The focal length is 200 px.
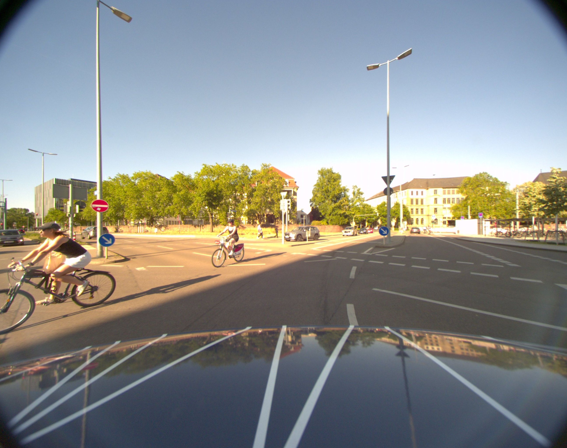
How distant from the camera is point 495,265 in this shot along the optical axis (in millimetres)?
7486

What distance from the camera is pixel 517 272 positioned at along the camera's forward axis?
6.47 metres

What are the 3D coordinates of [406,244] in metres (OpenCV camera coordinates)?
(9.72, 1.44, 15.89)

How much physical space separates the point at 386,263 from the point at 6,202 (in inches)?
2735

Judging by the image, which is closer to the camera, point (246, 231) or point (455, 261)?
point (455, 261)

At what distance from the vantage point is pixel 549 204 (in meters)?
15.8

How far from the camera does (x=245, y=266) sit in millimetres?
7604

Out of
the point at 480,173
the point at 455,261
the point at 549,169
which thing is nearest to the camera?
the point at 455,261

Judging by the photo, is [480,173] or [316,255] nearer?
[316,255]

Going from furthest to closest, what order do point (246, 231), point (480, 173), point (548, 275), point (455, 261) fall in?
point (480, 173)
point (246, 231)
point (455, 261)
point (548, 275)

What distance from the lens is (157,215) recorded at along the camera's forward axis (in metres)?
68.1

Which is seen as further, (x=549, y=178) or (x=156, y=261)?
(x=549, y=178)

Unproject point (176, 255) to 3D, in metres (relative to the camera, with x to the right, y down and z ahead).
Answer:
(-6.07, 1.63, 11.20)

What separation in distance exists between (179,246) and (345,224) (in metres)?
59.3

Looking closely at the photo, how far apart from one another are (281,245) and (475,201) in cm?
8591

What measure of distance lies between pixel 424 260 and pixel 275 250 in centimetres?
752

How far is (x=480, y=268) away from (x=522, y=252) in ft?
28.1

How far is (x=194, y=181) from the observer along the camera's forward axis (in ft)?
185

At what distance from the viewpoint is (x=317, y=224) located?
57373 mm

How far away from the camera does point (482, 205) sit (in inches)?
2662

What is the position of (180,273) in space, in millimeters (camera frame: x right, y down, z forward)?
(-3621, 1631, 6945)

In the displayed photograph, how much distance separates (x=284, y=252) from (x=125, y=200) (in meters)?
61.5

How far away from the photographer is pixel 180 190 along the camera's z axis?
5613cm
